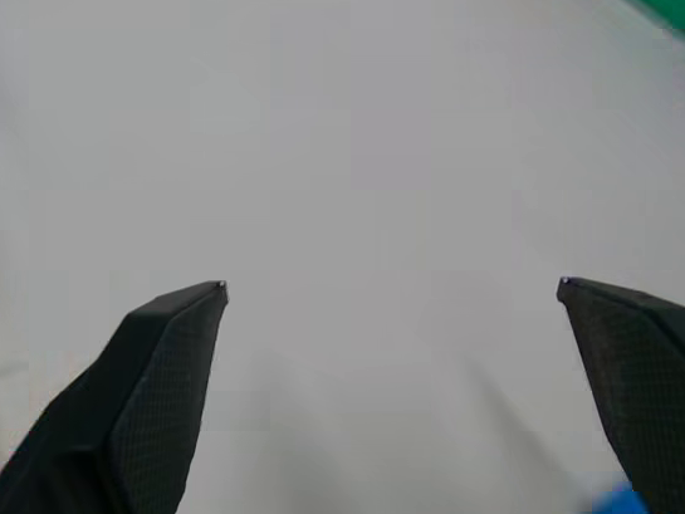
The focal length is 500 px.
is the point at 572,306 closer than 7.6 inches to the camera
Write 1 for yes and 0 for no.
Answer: 1
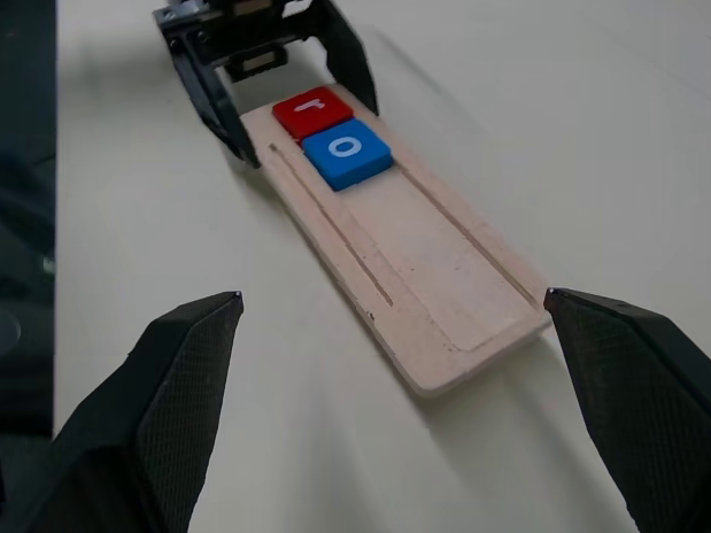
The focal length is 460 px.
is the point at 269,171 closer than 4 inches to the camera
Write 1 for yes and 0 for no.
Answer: 0
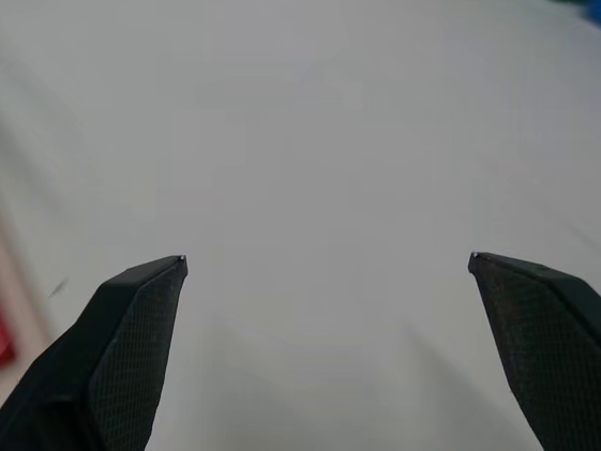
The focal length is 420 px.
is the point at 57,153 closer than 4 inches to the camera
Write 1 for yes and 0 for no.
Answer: 0
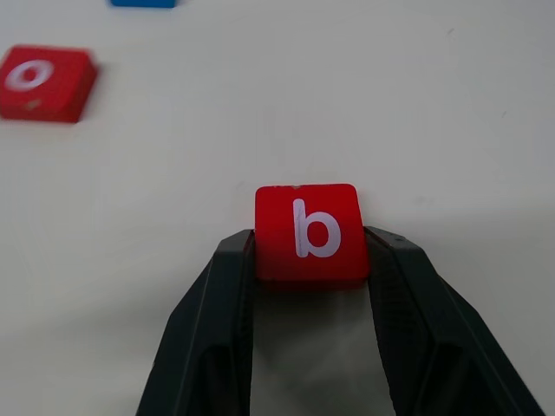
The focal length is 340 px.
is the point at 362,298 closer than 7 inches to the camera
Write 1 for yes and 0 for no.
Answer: 1
